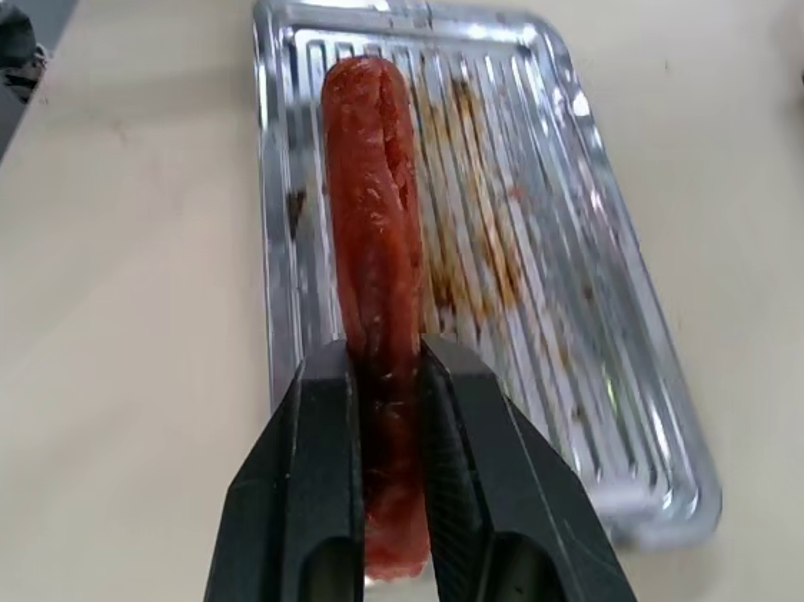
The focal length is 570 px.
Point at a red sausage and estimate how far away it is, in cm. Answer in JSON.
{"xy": [372, 223], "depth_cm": 8.9}
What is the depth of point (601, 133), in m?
0.26
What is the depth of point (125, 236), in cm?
19.4
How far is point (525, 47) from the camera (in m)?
0.26
